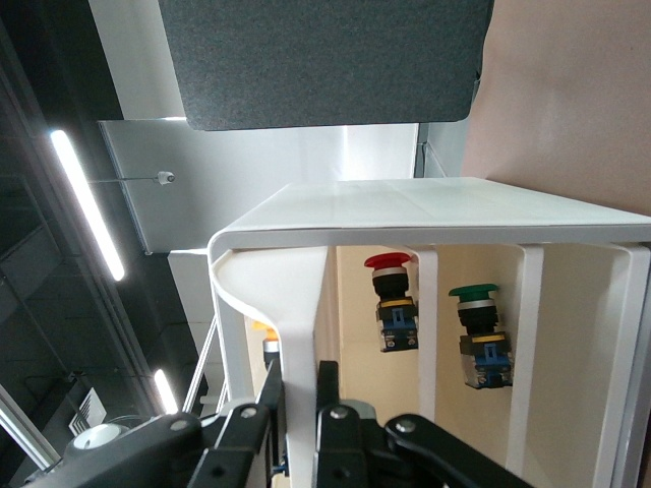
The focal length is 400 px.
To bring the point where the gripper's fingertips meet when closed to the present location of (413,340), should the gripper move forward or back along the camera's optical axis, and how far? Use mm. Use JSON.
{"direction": "forward", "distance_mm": 142}

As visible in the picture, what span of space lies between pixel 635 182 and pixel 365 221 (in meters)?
0.20

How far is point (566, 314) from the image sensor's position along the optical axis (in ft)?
0.99

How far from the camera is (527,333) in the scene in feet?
0.87

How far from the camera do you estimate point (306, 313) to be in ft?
0.49

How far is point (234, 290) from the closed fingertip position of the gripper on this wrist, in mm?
57

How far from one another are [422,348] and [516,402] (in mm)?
84

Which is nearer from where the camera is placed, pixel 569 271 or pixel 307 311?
pixel 307 311

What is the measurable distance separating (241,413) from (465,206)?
24.6cm

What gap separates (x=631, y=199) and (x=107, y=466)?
1.135 ft

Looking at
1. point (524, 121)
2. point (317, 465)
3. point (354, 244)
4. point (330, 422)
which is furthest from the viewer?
point (524, 121)

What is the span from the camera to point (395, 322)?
31.2cm

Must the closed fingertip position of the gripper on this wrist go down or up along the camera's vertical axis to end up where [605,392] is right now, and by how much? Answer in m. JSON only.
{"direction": "down", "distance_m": 0.043}

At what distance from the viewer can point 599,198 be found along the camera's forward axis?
320 millimetres

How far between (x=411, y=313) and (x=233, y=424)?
21.6 cm

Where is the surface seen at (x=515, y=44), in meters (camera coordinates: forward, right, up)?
(0.462, 0.221, 0.242)

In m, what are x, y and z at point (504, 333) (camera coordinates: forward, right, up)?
(0.298, 0.133, -0.065)

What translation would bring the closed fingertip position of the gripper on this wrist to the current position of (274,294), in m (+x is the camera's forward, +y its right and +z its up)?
(0.010, -0.014, 0.042)

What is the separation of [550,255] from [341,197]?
18.3cm

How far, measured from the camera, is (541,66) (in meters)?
0.41

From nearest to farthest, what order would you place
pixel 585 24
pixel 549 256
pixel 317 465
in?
1. pixel 317 465
2. pixel 549 256
3. pixel 585 24

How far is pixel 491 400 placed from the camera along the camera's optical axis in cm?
31.6

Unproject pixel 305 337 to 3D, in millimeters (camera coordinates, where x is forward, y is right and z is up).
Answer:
(141, -8, -32)

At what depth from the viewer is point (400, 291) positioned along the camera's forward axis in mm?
320

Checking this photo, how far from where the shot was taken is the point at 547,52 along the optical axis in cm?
39.3

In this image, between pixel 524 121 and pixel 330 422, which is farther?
pixel 524 121

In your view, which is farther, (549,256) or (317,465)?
(549,256)
